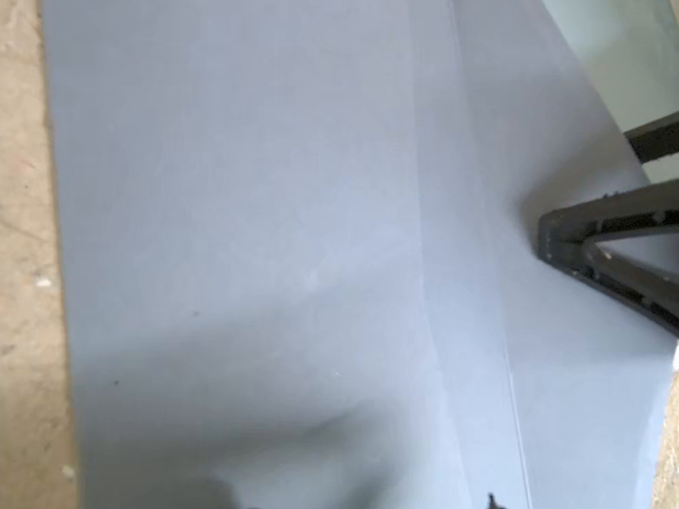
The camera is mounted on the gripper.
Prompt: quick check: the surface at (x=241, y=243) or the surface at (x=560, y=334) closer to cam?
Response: the surface at (x=241, y=243)

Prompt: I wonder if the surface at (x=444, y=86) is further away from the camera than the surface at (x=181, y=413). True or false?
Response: true

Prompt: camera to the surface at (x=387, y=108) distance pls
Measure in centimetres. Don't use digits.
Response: thirteen centimetres

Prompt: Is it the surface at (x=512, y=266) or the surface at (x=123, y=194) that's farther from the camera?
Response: the surface at (x=512, y=266)

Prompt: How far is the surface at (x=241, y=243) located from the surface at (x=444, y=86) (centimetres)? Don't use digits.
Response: eight centimetres

